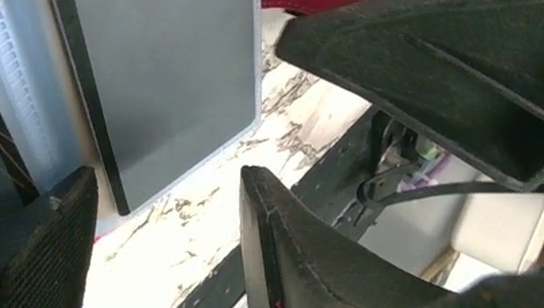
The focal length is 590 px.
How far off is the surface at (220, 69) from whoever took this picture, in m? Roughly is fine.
0.16 meters.
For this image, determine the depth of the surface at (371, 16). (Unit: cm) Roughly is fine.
15 centimeters.
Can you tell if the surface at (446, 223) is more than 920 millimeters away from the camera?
Nope.
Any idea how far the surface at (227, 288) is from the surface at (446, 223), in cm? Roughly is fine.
49 centimeters.
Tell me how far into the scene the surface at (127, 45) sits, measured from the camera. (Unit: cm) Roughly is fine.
13 centimeters.
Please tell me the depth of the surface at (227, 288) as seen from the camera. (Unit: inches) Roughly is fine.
11 inches.
